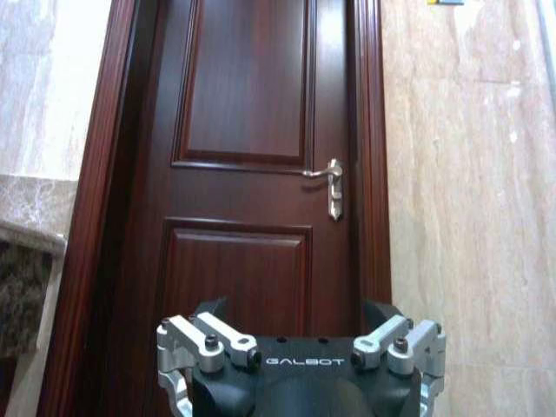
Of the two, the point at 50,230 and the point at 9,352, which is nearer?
the point at 9,352

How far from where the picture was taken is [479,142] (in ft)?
2.659

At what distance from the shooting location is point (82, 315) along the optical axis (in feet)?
2.291

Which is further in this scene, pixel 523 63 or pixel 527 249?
pixel 523 63

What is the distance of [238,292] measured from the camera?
0.820 m

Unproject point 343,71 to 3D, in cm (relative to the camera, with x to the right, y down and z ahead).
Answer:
(20.9, -36.0, 96.6)

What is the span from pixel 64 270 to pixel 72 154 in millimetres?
255

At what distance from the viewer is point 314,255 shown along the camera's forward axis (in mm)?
841

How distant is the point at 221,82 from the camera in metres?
0.958

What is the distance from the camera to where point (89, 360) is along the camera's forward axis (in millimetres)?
718

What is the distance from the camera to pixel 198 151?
2.967 feet

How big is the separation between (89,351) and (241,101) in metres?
0.690

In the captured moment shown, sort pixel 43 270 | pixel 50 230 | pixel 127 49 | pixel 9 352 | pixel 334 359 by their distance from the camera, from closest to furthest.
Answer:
1. pixel 334 359
2. pixel 9 352
3. pixel 43 270
4. pixel 50 230
5. pixel 127 49

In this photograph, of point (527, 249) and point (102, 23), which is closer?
point (527, 249)

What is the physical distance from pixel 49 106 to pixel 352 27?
957mm

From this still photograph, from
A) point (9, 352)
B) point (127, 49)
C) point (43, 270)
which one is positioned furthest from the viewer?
point (127, 49)

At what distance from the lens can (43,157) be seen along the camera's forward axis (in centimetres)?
79.8

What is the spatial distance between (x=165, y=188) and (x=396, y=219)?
0.686m

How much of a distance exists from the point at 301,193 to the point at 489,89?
61.0 cm

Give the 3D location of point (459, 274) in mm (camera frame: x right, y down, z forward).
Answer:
(459, 123, 731)

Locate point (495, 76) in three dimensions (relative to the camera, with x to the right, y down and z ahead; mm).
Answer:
(649, -310, 855)

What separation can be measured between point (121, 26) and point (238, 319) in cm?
76.0

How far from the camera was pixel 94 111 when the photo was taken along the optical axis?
808 millimetres
